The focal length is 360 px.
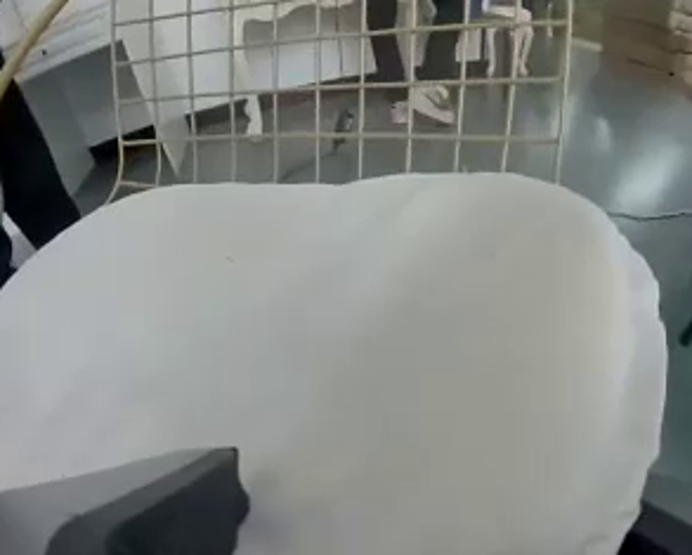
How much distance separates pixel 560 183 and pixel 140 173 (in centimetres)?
175.6

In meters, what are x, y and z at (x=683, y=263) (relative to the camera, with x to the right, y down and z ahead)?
(0.922, -0.048, 0.738)

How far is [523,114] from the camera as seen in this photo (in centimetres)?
154.8

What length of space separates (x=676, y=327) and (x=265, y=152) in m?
1.539

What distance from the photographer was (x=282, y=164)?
137.2cm

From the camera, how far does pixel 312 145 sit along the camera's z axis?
1466 millimetres

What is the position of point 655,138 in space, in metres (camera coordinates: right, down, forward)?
(1.432, -0.679, 1.271)

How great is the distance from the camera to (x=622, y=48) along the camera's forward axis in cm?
235.0

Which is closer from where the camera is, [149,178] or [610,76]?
[149,178]

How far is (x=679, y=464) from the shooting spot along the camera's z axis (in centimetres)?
43.0

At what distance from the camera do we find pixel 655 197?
37.53 inches

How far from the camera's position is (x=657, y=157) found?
1146mm

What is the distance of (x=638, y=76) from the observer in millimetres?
2017

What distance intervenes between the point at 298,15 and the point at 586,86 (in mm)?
1803

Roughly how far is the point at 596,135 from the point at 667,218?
25.18 inches

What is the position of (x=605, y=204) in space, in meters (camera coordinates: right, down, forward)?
(0.820, -0.242, 0.958)

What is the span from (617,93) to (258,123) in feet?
7.023

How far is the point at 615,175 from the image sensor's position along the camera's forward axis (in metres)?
1.073

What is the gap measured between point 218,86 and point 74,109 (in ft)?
2.759
